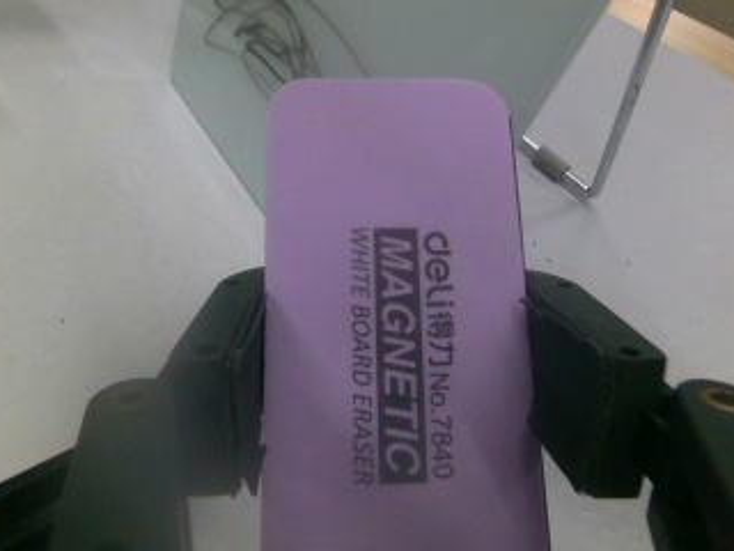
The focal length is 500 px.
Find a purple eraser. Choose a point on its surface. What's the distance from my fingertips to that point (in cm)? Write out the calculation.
Where the fingertips would meet: at (387, 304), depth ≈ 11.2 cm
Purple eraser: at (404, 455), depth ≈ 8.3 cm
Forward = object depth - fingertip depth = 8.3 - 11.2 = -2.9 cm
Right of the fingertips ≈ 0.1 cm
Down from the fingertips ≈ 2.4 cm
Distance = √(forward² + right² + down²) = √((-2.9)² + 0.1² + 2.4²) = 3.8 cm
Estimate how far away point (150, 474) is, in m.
0.054
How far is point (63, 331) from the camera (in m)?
0.191
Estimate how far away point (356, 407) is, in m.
0.085
